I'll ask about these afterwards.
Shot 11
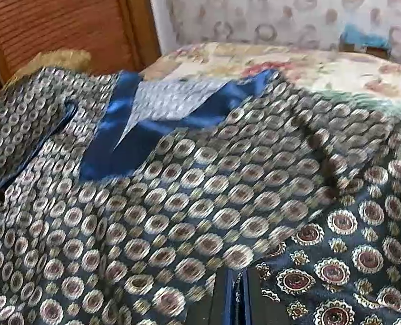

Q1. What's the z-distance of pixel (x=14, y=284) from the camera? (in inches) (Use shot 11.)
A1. About 7.1 inches.

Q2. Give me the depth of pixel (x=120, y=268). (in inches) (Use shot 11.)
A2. About 6.5 inches.

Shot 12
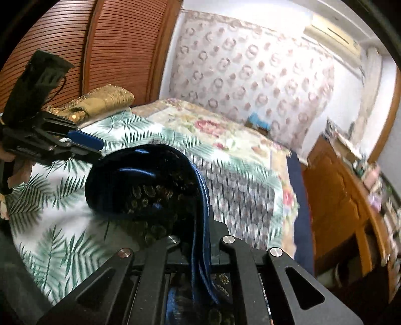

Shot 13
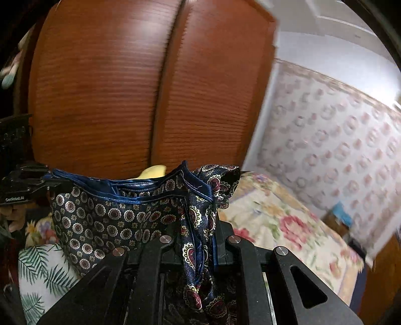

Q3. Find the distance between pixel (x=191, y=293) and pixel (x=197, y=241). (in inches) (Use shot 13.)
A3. About 1.2 inches.

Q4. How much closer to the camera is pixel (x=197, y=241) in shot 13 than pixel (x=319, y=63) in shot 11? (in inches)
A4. 41.9 inches.

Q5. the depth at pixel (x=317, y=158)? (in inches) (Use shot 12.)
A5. About 60.9 inches.

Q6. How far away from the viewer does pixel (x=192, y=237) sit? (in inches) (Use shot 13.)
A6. About 3.2 inches.

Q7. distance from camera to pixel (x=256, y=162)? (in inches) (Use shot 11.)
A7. About 8.8 inches.

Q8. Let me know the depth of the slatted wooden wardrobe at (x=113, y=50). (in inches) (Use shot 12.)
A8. About 26.2 inches.

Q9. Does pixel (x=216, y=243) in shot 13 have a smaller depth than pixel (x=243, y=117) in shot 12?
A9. Yes.

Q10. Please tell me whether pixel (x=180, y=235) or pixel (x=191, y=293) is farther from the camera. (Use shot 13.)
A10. Pixel (x=180, y=235).

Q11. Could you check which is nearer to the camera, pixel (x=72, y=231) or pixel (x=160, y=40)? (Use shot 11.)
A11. Pixel (x=72, y=231).

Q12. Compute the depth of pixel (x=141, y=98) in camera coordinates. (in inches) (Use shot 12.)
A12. About 48.5 inches.

